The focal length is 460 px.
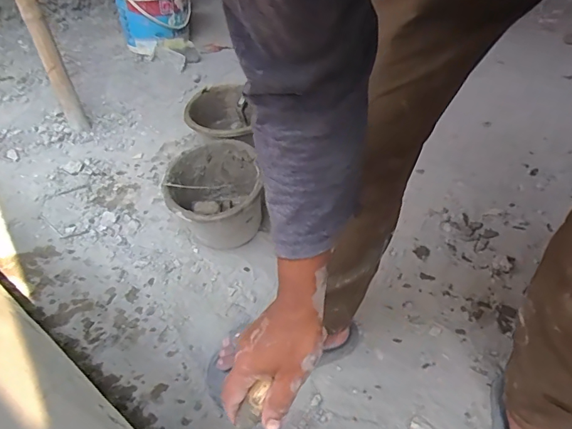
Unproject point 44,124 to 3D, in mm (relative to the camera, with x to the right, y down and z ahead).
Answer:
(-767, -286, 1427)

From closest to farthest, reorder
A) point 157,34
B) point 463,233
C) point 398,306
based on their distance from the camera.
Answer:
point 398,306
point 463,233
point 157,34

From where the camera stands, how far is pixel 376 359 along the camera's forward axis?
2.661 feet

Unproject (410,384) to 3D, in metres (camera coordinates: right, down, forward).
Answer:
(0.207, 0.284, 0.782)

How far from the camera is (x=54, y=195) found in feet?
3.752

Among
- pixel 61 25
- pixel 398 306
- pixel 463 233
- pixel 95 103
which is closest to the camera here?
pixel 398 306

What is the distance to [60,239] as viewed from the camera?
1036 mm

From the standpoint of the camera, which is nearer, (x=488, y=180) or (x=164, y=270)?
(x=164, y=270)

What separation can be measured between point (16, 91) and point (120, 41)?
581mm

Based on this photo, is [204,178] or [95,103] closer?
[204,178]

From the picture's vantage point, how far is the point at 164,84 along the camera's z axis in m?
1.707

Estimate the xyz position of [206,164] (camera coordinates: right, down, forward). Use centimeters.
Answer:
(-19.1, -12.0, 108.6)

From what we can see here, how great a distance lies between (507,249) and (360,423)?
1.723 feet

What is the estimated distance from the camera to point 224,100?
50.40 inches

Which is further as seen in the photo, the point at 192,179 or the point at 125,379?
the point at 192,179

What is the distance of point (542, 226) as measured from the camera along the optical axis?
1066 mm

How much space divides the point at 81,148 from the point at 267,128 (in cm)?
111.4

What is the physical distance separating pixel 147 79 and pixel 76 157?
1.877 ft

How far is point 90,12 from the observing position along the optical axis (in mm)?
2280

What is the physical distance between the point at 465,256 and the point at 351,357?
0.370 meters

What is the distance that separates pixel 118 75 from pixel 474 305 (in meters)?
1.489

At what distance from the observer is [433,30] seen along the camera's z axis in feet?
1.577

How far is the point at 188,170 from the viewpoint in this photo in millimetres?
1055
